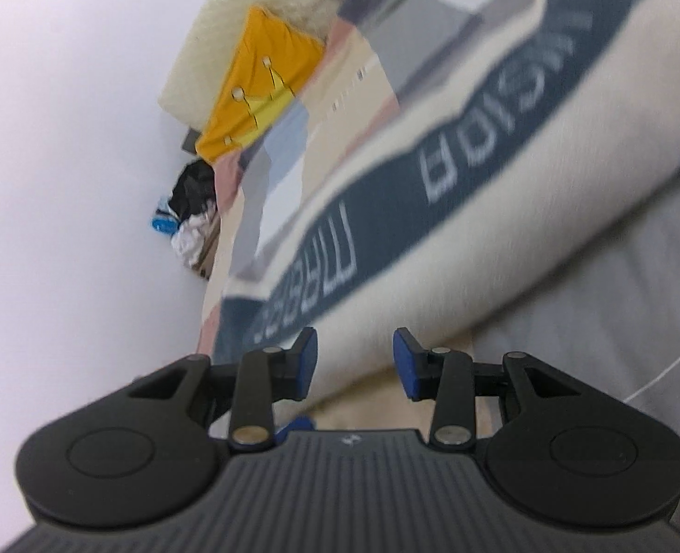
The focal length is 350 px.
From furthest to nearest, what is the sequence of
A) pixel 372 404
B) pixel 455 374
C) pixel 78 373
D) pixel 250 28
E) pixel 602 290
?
pixel 78 373
pixel 250 28
pixel 372 404
pixel 602 290
pixel 455 374

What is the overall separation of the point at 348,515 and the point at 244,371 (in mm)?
52

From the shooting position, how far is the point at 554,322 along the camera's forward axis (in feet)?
0.529

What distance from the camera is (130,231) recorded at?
1.419 metres

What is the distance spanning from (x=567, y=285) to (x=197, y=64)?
55.60 inches

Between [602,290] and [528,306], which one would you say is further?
[528,306]

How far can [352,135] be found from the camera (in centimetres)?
50.1

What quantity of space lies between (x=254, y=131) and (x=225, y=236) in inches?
15.02

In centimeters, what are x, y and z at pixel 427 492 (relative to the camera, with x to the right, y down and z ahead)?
(1.3, 3.4, 4.5)

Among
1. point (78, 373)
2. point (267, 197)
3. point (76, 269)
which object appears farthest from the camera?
point (76, 269)

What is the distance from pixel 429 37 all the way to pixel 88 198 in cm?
164.9

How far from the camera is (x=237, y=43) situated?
3.310 feet

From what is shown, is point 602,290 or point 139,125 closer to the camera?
point 602,290

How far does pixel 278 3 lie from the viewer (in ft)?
2.932

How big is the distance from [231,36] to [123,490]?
1.360 m

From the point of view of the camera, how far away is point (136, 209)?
1.499 metres

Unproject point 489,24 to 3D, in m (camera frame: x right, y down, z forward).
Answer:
(0.172, -0.290, 0.294)

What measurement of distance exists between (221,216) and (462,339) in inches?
43.58

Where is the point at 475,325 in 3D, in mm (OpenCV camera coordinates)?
(85, 32, 207)

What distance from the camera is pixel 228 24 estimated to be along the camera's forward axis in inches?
37.59

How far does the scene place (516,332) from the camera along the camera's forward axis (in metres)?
0.180

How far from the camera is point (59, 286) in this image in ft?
3.656

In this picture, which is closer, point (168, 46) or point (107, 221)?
point (168, 46)
